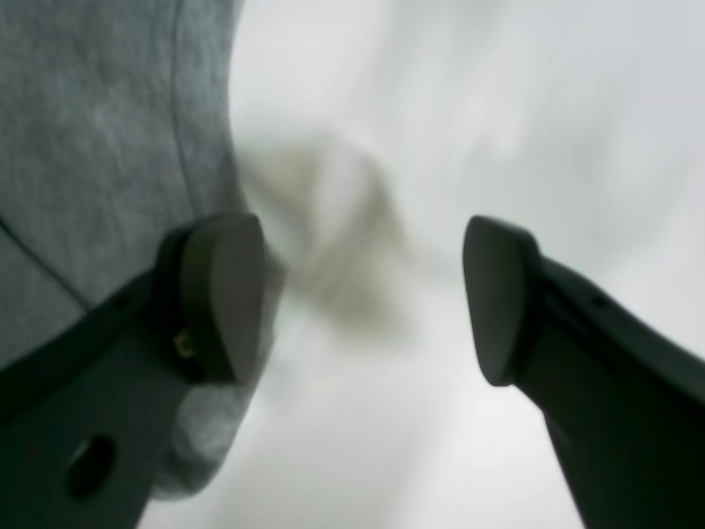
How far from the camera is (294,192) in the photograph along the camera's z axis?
145 mm

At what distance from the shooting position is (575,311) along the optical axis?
0.071m

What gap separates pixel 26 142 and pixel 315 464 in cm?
13.6

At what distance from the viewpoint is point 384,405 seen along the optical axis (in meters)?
0.151

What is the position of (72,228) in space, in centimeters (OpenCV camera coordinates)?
(-7.9, -1.0, 11.5)

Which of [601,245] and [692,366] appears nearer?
[692,366]

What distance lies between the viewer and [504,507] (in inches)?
6.16

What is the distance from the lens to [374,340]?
14.9 centimetres

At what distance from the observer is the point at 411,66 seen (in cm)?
14.7

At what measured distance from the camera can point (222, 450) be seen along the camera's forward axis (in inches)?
5.77

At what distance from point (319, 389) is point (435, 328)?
49 mm

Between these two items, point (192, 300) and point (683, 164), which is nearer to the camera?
point (192, 300)

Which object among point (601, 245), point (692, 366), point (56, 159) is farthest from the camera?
point (601, 245)

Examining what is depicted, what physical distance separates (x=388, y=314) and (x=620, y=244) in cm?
9.5

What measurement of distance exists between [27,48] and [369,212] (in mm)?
107

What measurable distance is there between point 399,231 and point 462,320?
4.1 cm

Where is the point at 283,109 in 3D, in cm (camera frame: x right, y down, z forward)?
(-2.4, -5.5, 14.4)

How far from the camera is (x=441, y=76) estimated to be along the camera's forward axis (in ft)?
0.487

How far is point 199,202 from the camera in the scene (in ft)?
0.396

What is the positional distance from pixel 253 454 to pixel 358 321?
62mm

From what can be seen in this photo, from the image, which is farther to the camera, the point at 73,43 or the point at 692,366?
the point at 73,43

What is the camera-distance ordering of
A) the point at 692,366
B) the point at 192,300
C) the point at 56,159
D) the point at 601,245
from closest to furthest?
the point at 692,366, the point at 192,300, the point at 56,159, the point at 601,245

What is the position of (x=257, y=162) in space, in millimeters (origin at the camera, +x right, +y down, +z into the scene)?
(-34, -36, 144)
